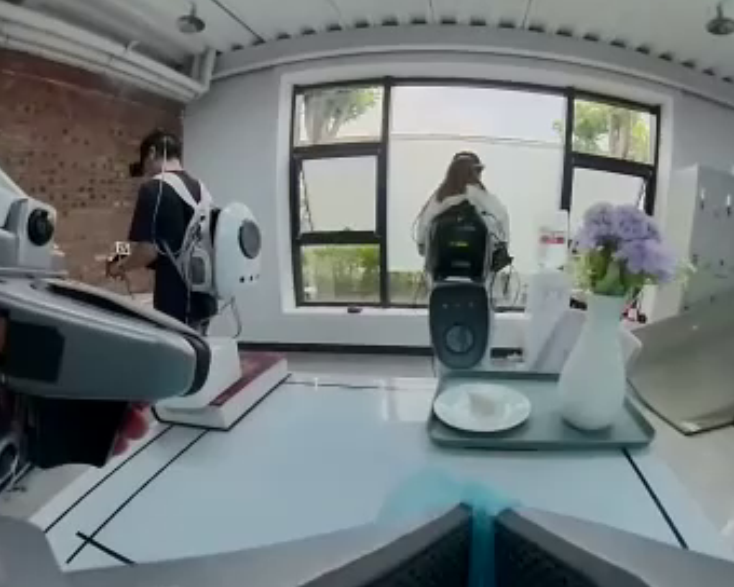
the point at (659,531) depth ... 0.2 m
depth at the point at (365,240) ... 3.3 m
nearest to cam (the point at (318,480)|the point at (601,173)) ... the point at (318,480)
